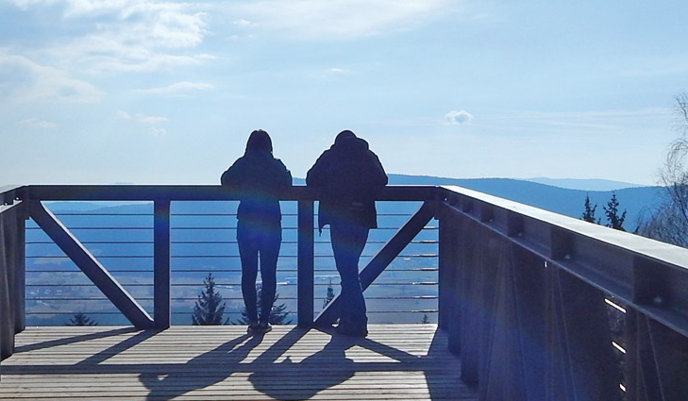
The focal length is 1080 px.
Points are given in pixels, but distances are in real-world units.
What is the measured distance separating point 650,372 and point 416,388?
13.5 ft

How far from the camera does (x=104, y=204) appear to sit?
941 cm

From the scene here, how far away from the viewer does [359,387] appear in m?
6.53

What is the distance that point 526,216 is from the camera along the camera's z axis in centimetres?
431

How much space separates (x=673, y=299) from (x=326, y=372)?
15.5 feet

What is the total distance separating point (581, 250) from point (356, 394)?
123 inches

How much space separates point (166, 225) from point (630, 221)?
5025cm

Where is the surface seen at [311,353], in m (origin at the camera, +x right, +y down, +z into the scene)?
(-0.23, 1.10, 7.71)

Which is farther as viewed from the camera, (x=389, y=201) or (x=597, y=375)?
(x=389, y=201)

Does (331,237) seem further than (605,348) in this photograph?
Yes

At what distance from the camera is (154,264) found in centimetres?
892

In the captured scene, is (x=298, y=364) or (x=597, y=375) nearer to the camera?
(x=597, y=375)

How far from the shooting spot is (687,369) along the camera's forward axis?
2.34 meters

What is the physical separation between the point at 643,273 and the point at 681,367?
276 mm

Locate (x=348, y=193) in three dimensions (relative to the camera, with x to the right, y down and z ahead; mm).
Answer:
(33, -49, 8711)

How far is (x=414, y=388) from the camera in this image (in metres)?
6.52

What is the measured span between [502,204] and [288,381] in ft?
7.37

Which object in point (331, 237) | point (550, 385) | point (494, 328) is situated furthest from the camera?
point (331, 237)

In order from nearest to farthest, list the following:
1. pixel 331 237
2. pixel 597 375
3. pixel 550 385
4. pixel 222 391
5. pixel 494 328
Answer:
pixel 597 375, pixel 550 385, pixel 494 328, pixel 222 391, pixel 331 237

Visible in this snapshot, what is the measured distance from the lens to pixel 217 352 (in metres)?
7.67

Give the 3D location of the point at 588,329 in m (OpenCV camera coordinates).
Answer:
(0.74, 0.40, 3.34)

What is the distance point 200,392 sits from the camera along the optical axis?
632 cm

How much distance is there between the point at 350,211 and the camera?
871 cm
